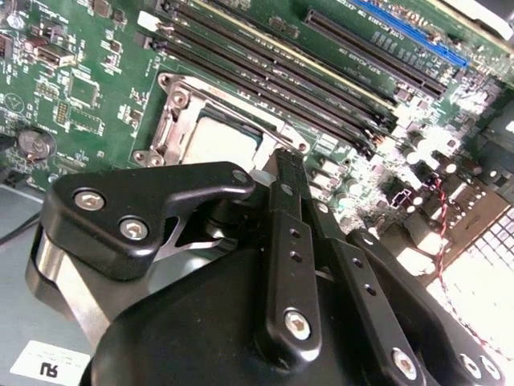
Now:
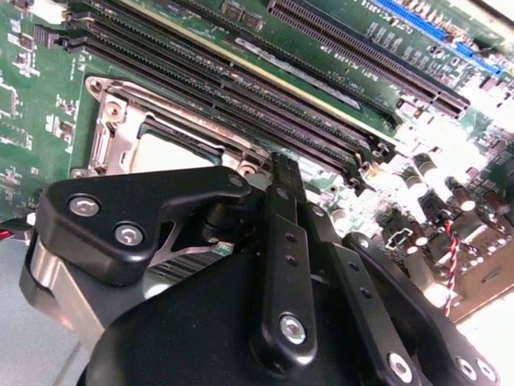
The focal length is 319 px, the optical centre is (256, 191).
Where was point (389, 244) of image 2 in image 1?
[393, 204]
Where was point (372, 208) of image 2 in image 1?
[377, 177]
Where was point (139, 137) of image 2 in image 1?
[197, 121]
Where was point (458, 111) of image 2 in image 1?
[439, 93]
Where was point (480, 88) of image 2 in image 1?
[453, 78]
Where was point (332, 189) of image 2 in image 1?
[346, 162]
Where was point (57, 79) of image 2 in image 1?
[134, 75]
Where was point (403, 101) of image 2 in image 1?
[399, 89]
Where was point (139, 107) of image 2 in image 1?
[199, 96]
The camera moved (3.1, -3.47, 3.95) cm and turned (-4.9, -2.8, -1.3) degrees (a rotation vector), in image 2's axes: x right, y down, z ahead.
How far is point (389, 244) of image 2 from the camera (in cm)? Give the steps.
Same point in image 1: (393, 204)
Lens distortion: small
Without the rotation = (393, 204) rotated by (4.9, 2.8, 1.3) degrees = (412, 180)
Parallax in y = 180 − 244 = -64 px
Pixels from centre = 180 − 191 = -11 px
Depth = (focal length × move down − pixels from centre × move ahead) / parallax = (319 × (-3.47) − (-11) × 3.95) / (-64) = (-1106.93 − (-43.45)) / (-64) = -1063.48 / (-64) = 16.6 cm
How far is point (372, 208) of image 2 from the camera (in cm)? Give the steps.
Same point in image 1: (377, 177)
Lens distortion: small
Without the rotation = (377, 177) rotated by (4.9, 2.8, 1.3) degrees = (397, 152)
Parallax in y = 152 − 208 = -56 px
Pixels from centre = 152 − 191 = -39 px
Depth = (focal length × move down − pixels from centre × move ahead) / parallax = (319 × (-3.47) − (-39) × 3.95) / (-56) = (-1106.93 − (-154.05)) / (-56) = -952.88 / (-56) = 17.0 cm
